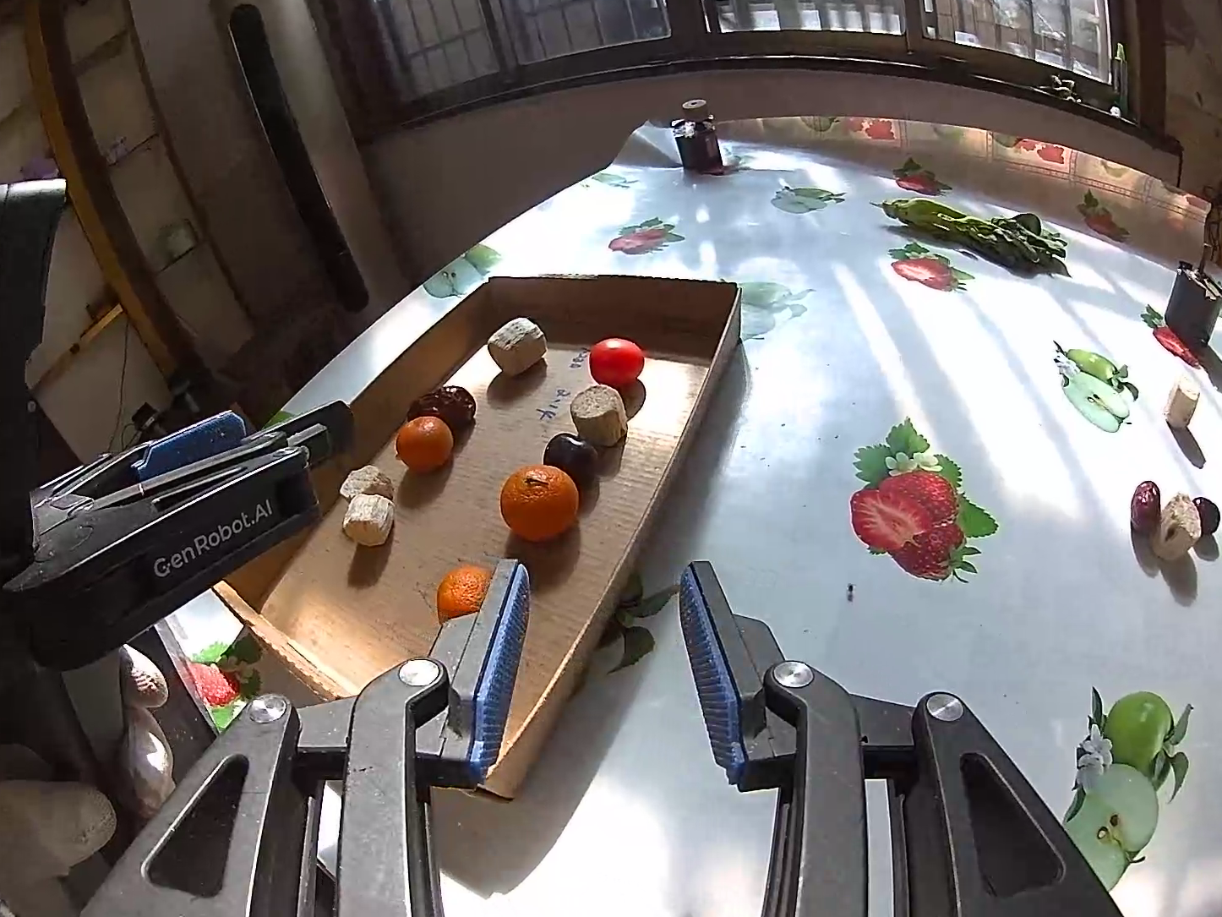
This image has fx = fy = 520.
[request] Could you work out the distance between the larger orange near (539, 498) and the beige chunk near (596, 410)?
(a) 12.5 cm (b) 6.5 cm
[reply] (b) 6.5 cm
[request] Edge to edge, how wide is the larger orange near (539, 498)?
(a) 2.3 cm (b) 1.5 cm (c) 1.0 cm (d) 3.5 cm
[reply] (d) 3.5 cm
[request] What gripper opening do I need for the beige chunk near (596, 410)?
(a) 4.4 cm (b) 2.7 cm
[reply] (b) 2.7 cm
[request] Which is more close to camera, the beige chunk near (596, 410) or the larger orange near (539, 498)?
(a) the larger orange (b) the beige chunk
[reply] (a) the larger orange
